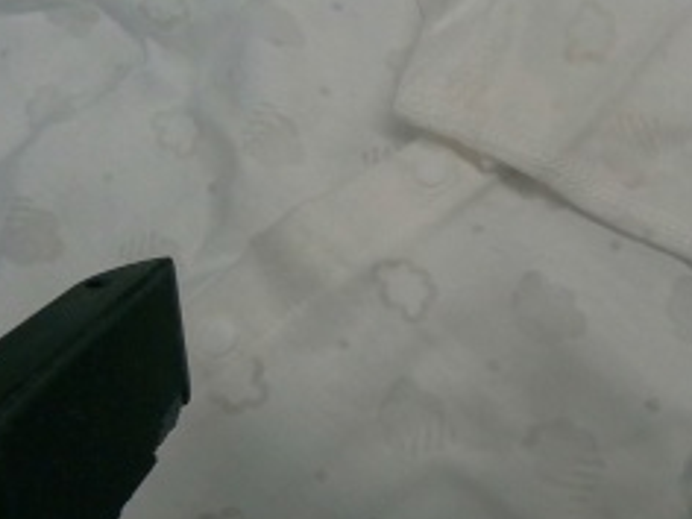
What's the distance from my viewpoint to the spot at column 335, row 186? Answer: 159 mm
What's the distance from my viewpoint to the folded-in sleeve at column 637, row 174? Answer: 150 mm
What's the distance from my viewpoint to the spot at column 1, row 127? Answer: 188 mm
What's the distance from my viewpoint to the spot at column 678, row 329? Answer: 139 mm
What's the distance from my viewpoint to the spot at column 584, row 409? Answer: 137 mm
